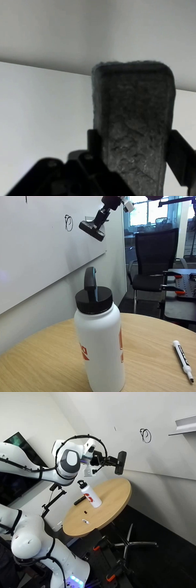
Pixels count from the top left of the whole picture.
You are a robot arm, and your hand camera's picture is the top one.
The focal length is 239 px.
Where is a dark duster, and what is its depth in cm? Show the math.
Location: (134, 130)
Edge pixels: (97, 130), (171, 128)
Span in pixels = sqrt((171 - 97)^2 + (130 - 128)^2) = 74 px
True span ≈ 4.8 cm
Distance = focal length * true span / span in pixels = 239 * 4.8 / 74 = 15.5 cm
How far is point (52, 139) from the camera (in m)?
0.348
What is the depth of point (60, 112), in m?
0.372
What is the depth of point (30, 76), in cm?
39.6
